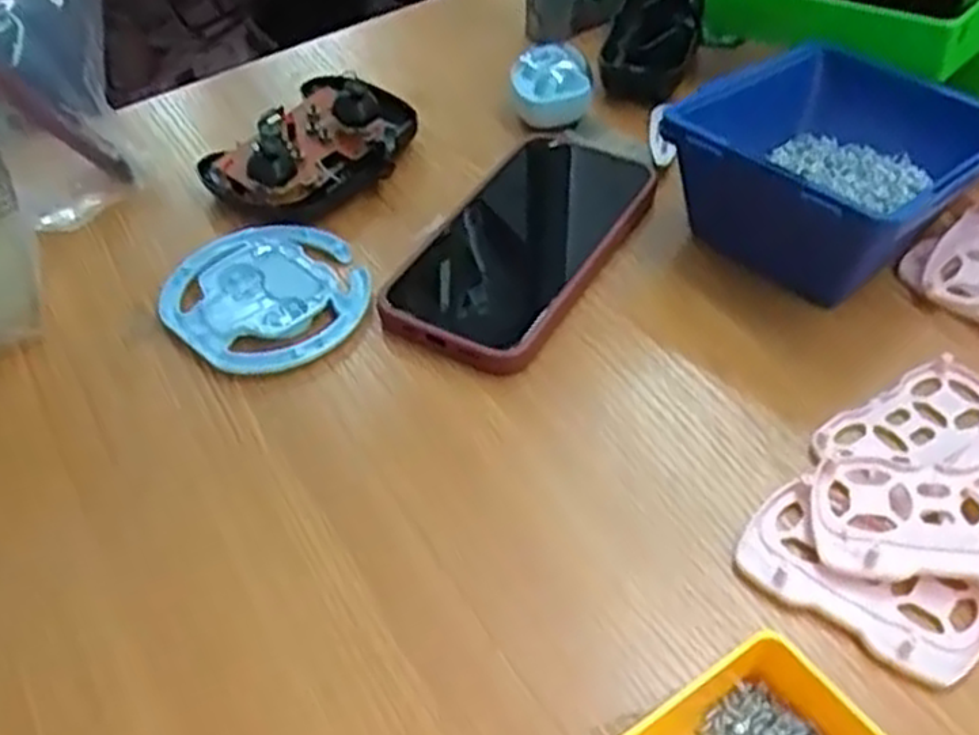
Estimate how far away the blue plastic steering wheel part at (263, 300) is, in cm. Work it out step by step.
Endpoints: (157, 300), (371, 300)
True size ≈ 10.9 cm
Size in pixels = 371 - 157 = 214 px
Focal length ≈ 950 px
Depth = focal length * true size / size in pixels = 950 * 10.9 / 214 = 48.4 cm
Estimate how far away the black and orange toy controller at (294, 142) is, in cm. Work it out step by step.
Endpoints: (236, 211), (394, 94)
True size ≈ 11.2 cm
Size in pixels = sqrt((394 - 236)^2 + (211 - 94)^2) = 197 px
Depth = focal length * true size / size in pixels = 950 * 11.2 / 197 = 54.0 cm
